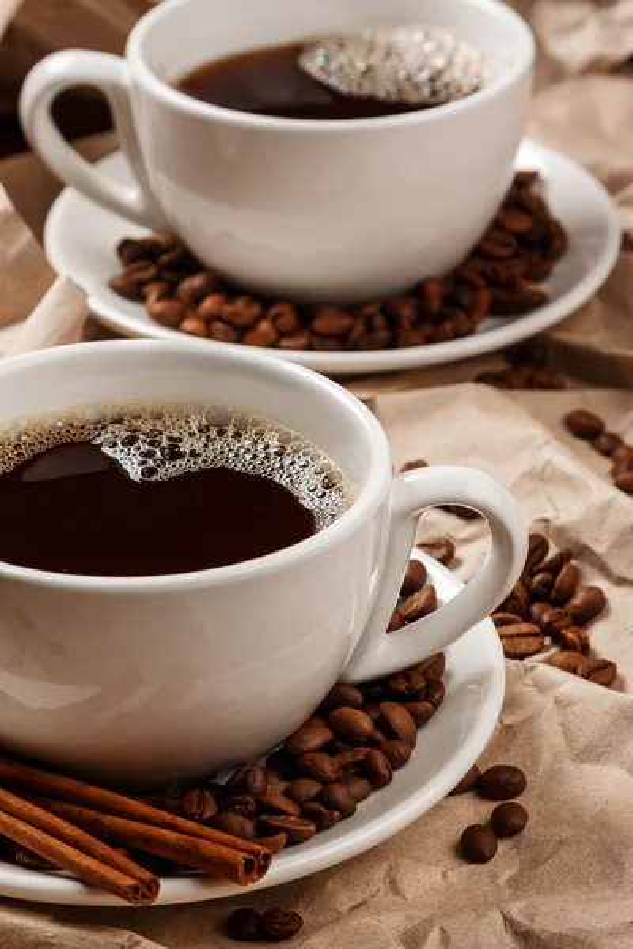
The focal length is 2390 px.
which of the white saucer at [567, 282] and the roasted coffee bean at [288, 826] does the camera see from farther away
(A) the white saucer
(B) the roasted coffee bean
A
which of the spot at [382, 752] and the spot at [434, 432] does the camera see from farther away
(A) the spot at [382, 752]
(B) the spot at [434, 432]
B
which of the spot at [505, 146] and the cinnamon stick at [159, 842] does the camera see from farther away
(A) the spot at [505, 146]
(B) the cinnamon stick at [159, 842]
A
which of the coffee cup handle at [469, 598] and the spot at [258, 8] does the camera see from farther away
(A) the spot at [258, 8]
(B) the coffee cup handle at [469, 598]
A
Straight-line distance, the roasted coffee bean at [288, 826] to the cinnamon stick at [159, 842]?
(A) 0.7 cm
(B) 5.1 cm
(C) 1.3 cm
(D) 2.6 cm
D
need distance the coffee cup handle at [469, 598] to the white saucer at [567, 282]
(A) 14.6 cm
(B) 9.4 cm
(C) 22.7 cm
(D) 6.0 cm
C
